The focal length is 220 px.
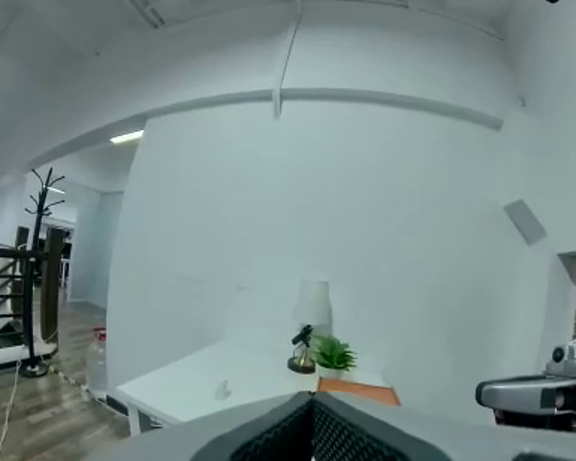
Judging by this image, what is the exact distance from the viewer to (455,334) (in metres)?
0.786

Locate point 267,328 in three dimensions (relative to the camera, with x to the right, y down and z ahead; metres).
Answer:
(-0.106, 0.458, 0.998)

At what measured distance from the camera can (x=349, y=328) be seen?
0.912 metres

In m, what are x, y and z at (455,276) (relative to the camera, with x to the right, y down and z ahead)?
(0.760, 0.178, 0.856)

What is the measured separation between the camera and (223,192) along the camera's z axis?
122.9cm

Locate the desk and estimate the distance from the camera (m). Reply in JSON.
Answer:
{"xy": [199, 380], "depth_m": 0.607}

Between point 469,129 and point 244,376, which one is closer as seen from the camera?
point 244,376

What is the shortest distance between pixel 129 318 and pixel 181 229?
674mm

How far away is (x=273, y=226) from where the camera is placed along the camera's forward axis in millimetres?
1113

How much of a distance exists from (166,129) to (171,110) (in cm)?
15.2

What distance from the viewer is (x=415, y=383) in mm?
770

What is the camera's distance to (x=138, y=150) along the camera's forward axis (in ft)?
4.954

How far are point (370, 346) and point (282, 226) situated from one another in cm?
69.7

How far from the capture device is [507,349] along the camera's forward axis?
690 mm

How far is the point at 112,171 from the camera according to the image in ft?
11.446

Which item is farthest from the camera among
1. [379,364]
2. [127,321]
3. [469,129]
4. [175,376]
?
[127,321]

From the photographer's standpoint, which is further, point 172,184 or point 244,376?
point 172,184

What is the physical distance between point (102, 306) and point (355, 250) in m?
4.670
